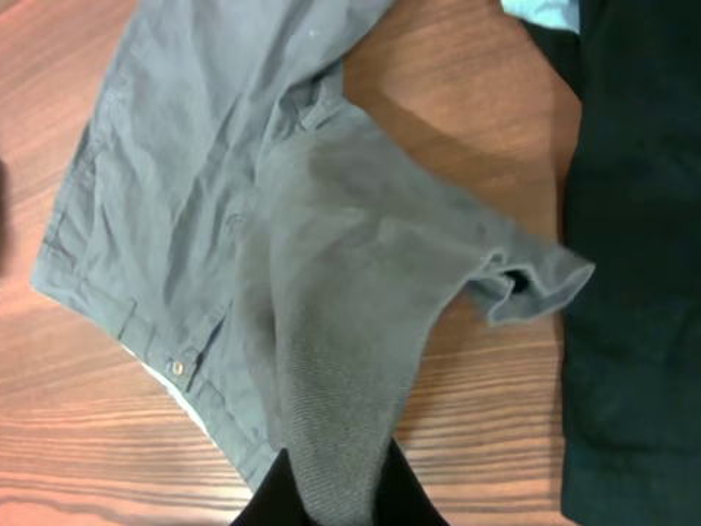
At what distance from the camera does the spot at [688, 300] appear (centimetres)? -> 32.6
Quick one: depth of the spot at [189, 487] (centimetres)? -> 47.7
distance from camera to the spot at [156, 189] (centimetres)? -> 47.9
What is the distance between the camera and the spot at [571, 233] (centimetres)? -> 35.3
